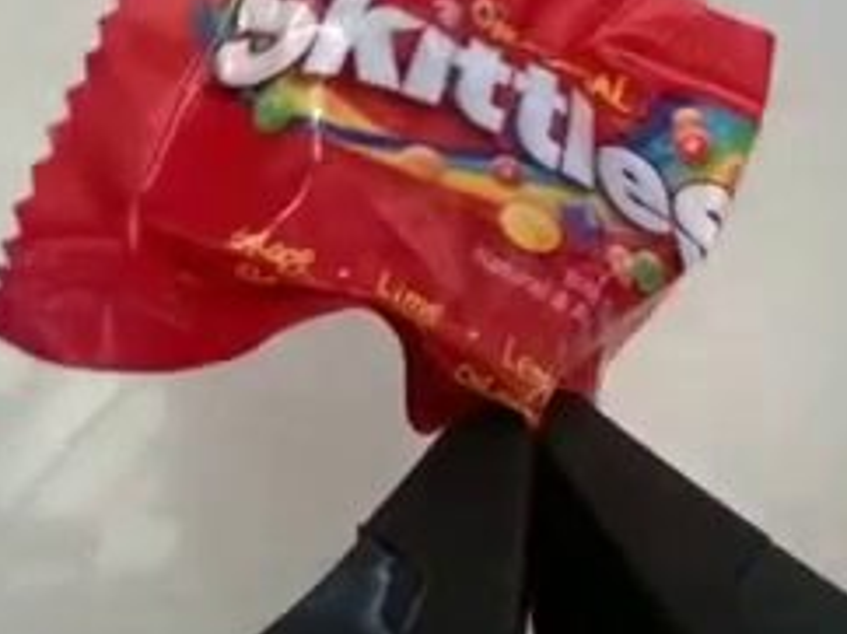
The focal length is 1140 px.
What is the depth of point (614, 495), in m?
0.079
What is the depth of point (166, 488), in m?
0.187
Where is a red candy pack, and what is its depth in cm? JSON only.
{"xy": [414, 124], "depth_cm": 10.6}
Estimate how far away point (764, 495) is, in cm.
19.9
